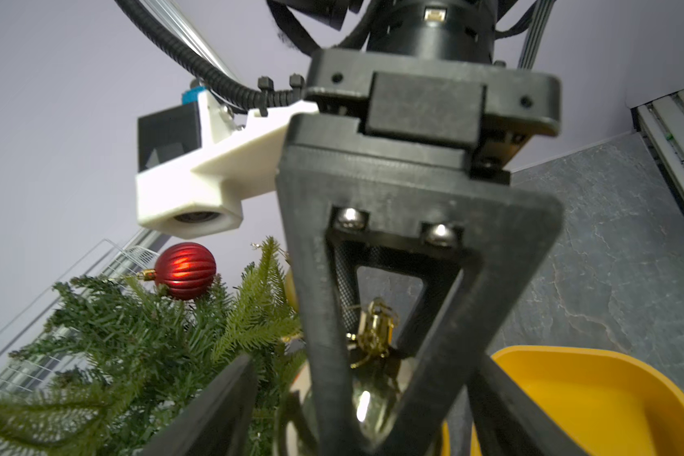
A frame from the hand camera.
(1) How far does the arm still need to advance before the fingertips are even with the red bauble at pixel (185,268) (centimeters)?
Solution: 16.3 centimeters more.
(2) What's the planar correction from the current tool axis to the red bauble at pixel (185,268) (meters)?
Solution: It's 0.173 meters left and 0.083 meters down.
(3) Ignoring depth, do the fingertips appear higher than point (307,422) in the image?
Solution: Yes.
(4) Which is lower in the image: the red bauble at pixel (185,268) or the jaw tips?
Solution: In the image, the jaw tips appear lower than the red bauble at pixel (185,268).
